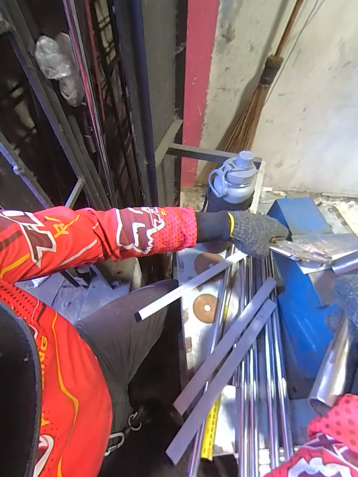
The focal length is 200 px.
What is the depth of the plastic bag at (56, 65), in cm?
32.6
